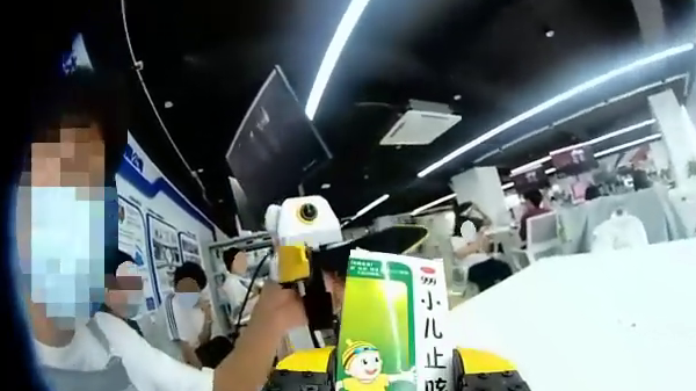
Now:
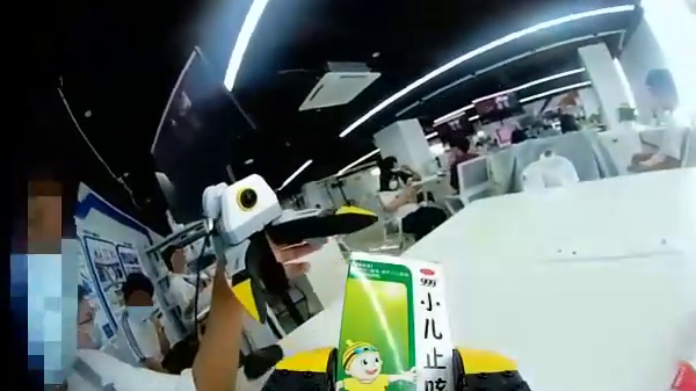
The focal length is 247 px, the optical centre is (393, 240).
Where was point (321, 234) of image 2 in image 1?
moved
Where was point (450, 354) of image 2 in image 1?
on the gripper
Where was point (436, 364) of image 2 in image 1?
on the gripper
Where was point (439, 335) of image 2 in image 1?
on the gripper
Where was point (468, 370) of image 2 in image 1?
on the gripper
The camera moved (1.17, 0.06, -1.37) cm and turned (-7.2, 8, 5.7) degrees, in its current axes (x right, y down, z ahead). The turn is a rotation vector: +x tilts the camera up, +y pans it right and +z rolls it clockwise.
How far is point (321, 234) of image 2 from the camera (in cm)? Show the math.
Match in image 1: it moved, so can't triangulate
Estimated depth ≈ 28.1 cm
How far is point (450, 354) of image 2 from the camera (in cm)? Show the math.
Match in image 1: it moves with the camera, so can't triangulate
Estimated depth ≈ 10.1 cm
